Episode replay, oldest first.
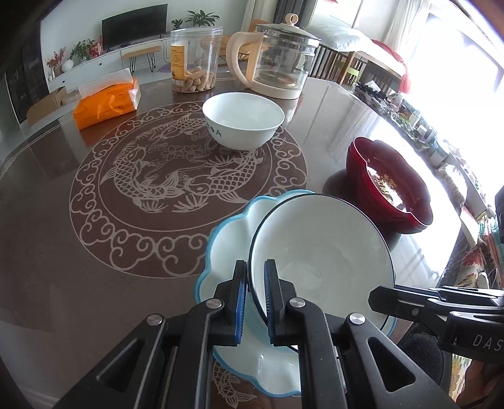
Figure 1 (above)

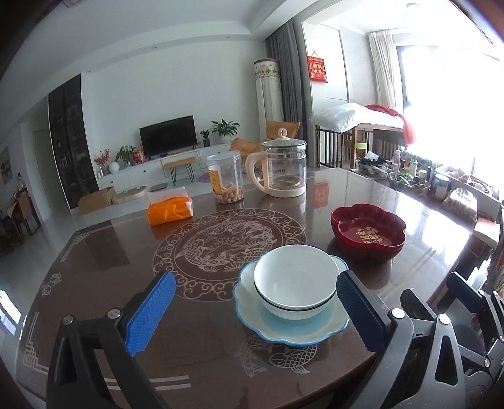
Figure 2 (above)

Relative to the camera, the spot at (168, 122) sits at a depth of 249.2cm.
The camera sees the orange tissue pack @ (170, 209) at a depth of 55.5cm.
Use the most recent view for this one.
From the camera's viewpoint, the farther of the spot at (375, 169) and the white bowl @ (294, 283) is the spot at (375, 169).
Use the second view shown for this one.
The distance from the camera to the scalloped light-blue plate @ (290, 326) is 23.9cm.
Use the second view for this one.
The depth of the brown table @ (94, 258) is 41.7cm.
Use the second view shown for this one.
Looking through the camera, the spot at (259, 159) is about 60.2cm away.
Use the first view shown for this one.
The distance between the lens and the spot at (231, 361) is 9.9cm.
